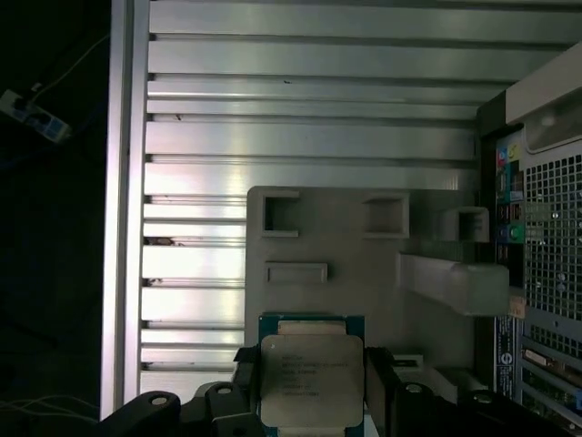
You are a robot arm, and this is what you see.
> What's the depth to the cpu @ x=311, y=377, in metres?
0.142 metres.
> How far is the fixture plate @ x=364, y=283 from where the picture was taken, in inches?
13.3 inches.
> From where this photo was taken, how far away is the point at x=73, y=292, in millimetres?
1138 millimetres.
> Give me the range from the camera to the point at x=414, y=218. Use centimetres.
34.0 centimetres.
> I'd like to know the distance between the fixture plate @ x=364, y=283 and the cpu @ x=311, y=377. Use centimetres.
20.5 centimetres.
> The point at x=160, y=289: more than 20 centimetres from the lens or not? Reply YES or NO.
YES.
